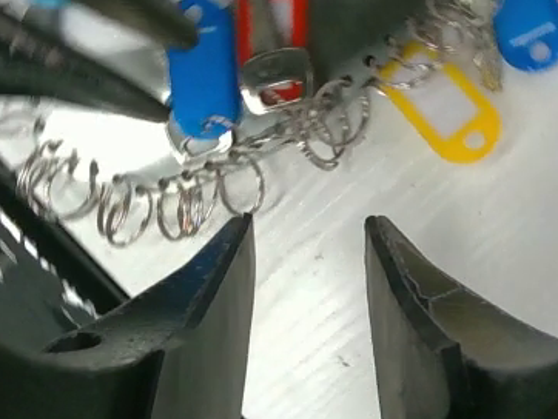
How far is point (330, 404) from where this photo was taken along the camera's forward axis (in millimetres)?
226

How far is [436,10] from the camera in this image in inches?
7.33

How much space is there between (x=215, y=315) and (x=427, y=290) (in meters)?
0.03

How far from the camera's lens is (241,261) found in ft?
0.39

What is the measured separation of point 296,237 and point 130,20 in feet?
0.33

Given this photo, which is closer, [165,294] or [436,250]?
[165,294]

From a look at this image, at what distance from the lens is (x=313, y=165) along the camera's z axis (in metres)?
0.21

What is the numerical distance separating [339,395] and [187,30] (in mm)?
144

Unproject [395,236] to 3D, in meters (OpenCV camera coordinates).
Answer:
(0.025, 0.006, 0.127)

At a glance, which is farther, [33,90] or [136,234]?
[136,234]

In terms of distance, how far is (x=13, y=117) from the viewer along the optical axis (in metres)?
0.23

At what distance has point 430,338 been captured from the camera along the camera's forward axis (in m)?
0.08

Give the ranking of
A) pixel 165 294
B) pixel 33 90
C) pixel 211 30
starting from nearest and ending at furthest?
pixel 165 294
pixel 33 90
pixel 211 30

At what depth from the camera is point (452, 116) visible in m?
0.20

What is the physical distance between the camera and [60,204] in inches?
9.19

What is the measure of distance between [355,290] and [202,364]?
5.51 inches

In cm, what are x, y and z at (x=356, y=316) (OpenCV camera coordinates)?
(2.8, 3.8, 21.8)

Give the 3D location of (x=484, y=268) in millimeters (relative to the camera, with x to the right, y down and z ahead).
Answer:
(71, 20, 205)

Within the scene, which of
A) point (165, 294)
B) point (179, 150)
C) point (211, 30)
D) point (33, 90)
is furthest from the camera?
point (179, 150)

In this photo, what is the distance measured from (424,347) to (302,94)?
0.14m

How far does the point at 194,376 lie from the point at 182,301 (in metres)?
0.02

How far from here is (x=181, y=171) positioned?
8.69 inches

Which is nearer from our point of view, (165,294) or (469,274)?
(165,294)
